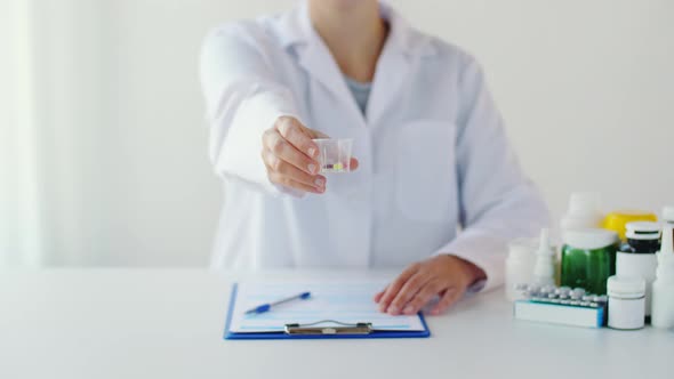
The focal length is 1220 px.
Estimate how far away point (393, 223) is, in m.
1.87
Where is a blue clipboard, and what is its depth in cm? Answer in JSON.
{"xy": [313, 336], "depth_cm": 137.7}
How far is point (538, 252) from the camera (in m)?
1.51
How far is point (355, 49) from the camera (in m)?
1.92
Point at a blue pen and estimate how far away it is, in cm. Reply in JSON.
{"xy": [277, 303], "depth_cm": 149.6}
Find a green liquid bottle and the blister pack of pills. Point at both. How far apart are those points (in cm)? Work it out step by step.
Green liquid bottle: at (588, 259), depth ≈ 147.0 cm
Blister pack of pills: at (560, 306), depth ≈ 142.7 cm
Difference in the image plane ≈ 6.7 cm
Depth difference = 147.0 − 142.7 = 4.3 cm
Straight-line distance = √(difference in the image plane² + depth difference²) = √(6.7² + 4.3²) = 8.0 cm
